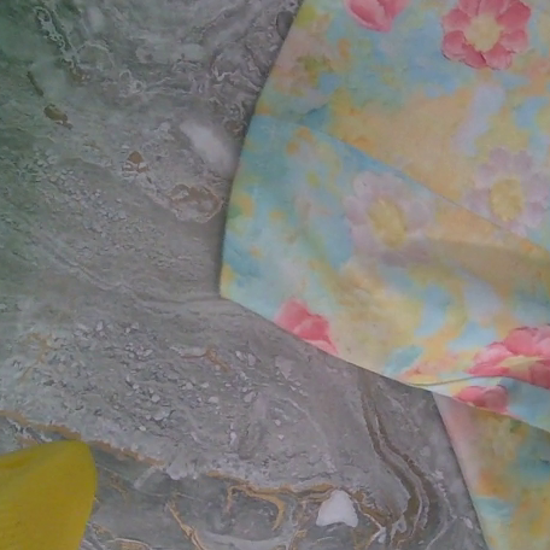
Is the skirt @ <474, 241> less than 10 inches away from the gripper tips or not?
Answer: Yes.
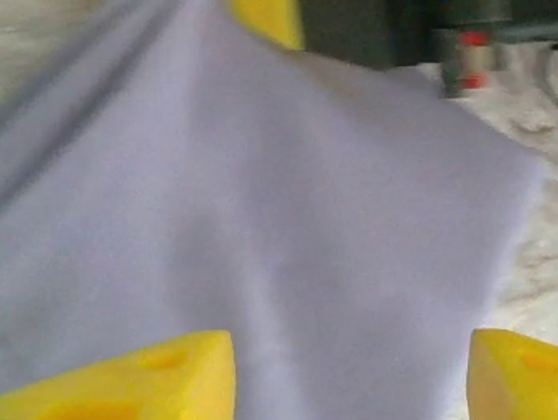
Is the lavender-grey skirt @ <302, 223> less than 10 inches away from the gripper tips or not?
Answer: Yes.
